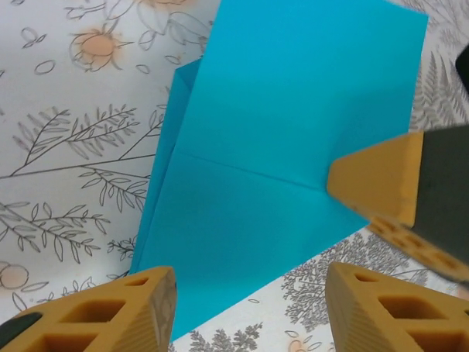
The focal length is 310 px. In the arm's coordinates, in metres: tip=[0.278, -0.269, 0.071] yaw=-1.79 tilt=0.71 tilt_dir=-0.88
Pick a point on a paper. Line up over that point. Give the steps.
Paper: at (244, 210)
Going straight down, the gripper lands at: (210, 259)
Error right in the image ≈ 0.013 m
Error up in the image ≈ 0.020 m
Image right, in the arm's axes = (cos(yaw), sin(yaw)) = (cos(-1.79), sin(-1.79)) = (-0.217, -0.976)
Image up, in the arm's axes = (-sin(yaw), cos(yaw)) = (0.976, -0.217)
Move = error right * image right + error up * image up = 0.013 * (-0.217, -0.976) + 0.020 * (0.976, -0.217) = (0.017, -0.017) m
Target = tip + move = (0.278, -0.269) + (0.017, -0.017) = (0.295, -0.286) m
Distance to move = sqrt(0.017^2 + (-0.017)^2) = 0.024 m
Already lined up (within 0.02 m)? 0.024 >= 0.02, so no
